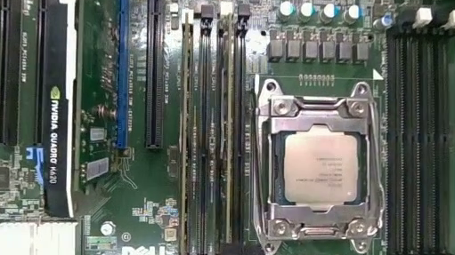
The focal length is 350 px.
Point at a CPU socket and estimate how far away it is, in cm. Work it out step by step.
Position in the image: (316, 164)
Endpoints: (252, 165), (379, 163)
Size in pixels = √((379 - 252)² + (165 - 163)²) = 127 px
True size ≈ 7.6 cm
Distance from the camera = focal length × true size / size in pixels = 350 × 7.6 / 127 = 20.9 cm
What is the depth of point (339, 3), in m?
0.214
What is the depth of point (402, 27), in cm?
20.1
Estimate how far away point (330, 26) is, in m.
0.213
